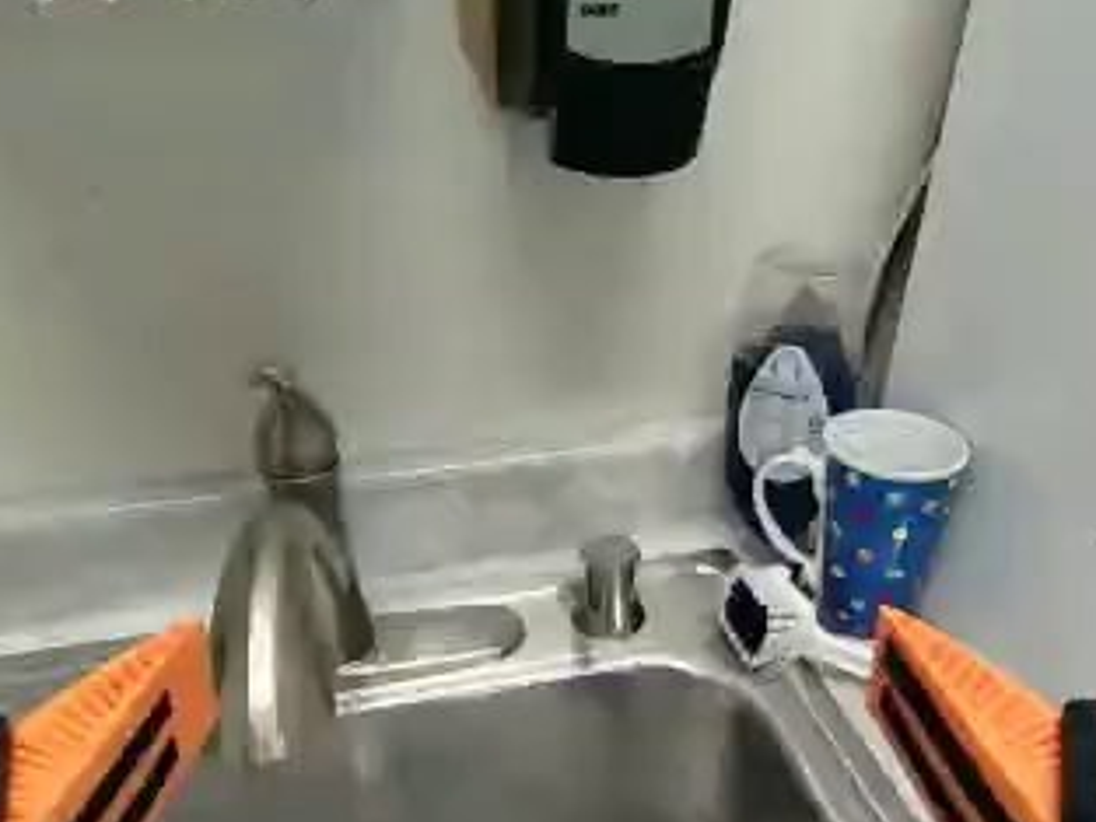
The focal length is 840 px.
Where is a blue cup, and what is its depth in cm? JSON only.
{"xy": [887, 470], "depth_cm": 51.1}
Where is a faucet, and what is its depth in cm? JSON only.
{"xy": [285, 627], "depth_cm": 32.4}
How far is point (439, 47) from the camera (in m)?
0.498
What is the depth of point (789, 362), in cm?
57.0
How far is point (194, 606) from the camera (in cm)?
61.3
